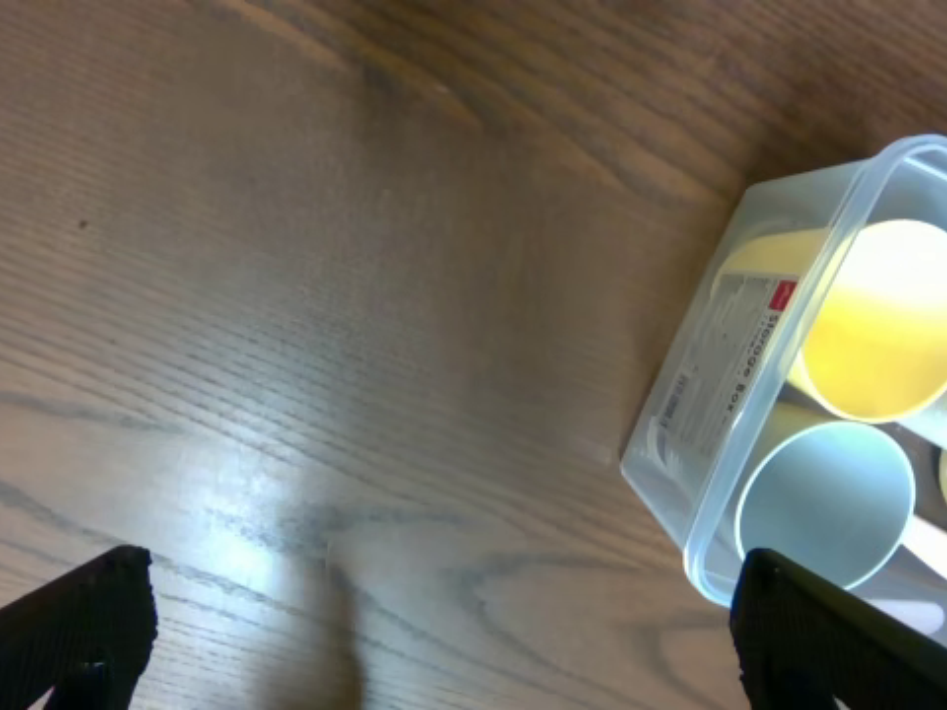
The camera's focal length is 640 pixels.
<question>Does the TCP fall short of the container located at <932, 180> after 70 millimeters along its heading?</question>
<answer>Yes.</answer>
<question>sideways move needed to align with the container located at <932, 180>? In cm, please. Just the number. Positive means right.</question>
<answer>18.1</answer>
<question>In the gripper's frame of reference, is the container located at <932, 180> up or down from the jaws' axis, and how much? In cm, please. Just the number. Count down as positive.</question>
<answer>-2.8</answer>
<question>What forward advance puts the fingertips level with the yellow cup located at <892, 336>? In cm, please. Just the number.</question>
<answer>16.4</answer>
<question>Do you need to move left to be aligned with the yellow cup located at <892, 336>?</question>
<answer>No.</answer>
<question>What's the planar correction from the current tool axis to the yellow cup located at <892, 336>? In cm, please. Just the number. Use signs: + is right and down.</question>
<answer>18.6, 3.3</answer>
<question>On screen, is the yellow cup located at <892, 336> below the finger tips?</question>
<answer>No.</answer>
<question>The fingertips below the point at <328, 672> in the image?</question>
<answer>No.</answer>
